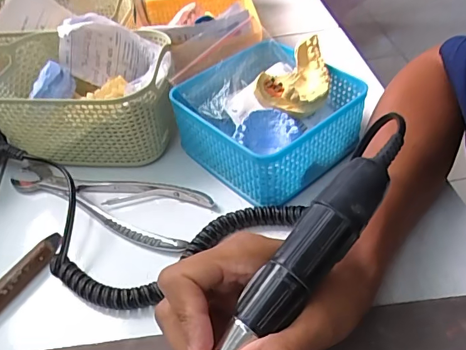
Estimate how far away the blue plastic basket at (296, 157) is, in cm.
38.6
